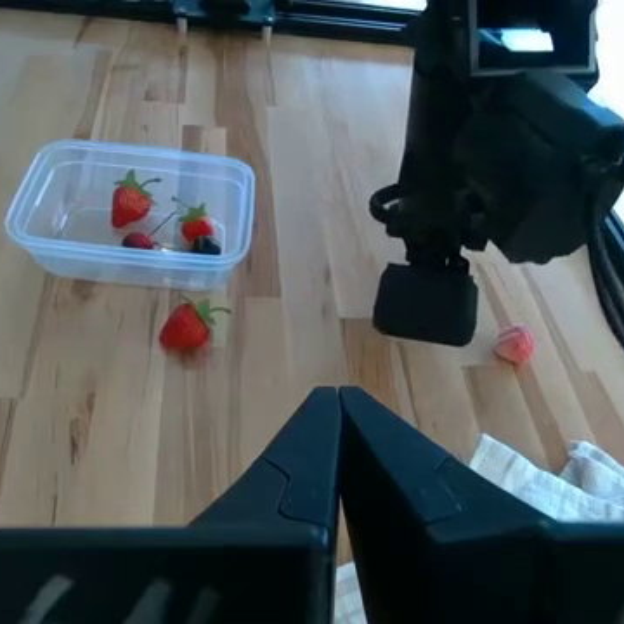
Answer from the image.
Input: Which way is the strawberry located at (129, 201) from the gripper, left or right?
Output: left
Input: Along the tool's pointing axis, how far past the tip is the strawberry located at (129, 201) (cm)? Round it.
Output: 38 cm
